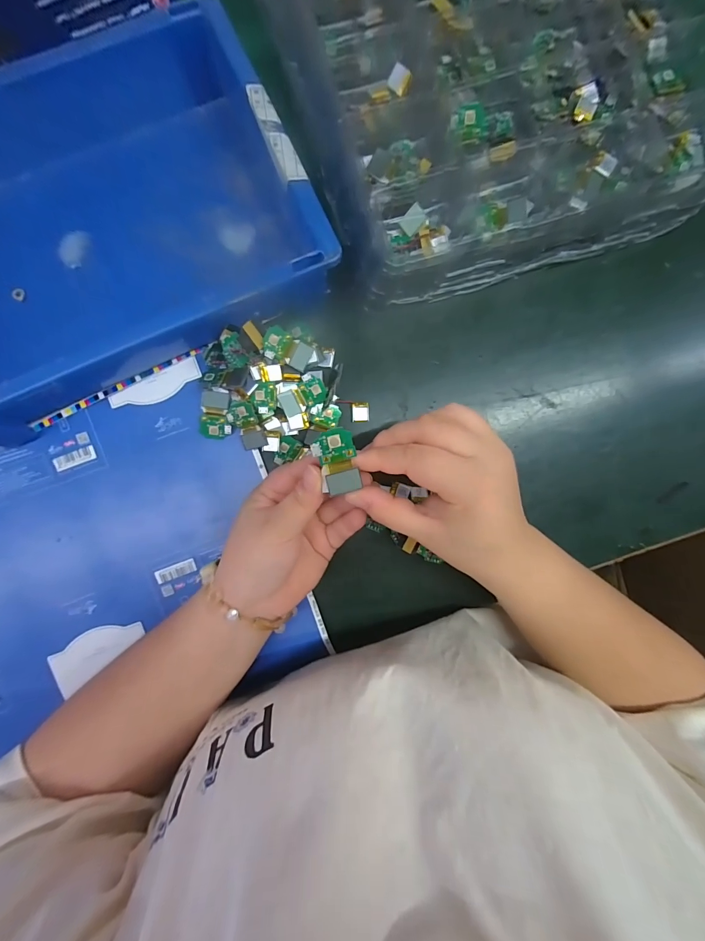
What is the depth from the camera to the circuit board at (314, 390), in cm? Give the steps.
Opposite edges: (308, 376), (321, 404)
Actual span parallel to the image plane: about 2.5 cm
Span in the image = sqrt((321 - 308)^2 + (404 - 376)^2) = 31 px
Focal length: about 370 px
Distance = focal length * actual span / span in the image = 370 * 2.5 / 31 = 29.8 cm
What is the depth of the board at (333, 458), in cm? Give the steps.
Opposite edges: (328, 430), (346, 494)
Actual span parallel to the image plane: about 4.0 cm
Span in the image = sqrt((346 - 328)^2 + (494 - 430)^2) = 66 px
Distance = focal length * actual span / span in the image = 370 * 4.0 / 66 = 22.4 cm
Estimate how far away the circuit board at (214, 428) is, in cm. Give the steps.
Opposite edges: (199, 426), (232, 426)
Actual span parallel to the image plane: about 2.7 cm
Span in the image = 232 - 199 = 33 px
Distance = focal length * actual span / span in the image = 370 * 2.7 / 33 = 30.3 cm
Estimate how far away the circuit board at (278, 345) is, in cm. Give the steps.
Opposite edges: (278, 326), (278, 361)
Actual span parallel to the image plane: about 2.8 cm
Span in the image = 361 - 326 = 35 px
Distance = focal length * actual span / span in the image = 370 * 2.8 / 35 = 29.6 cm
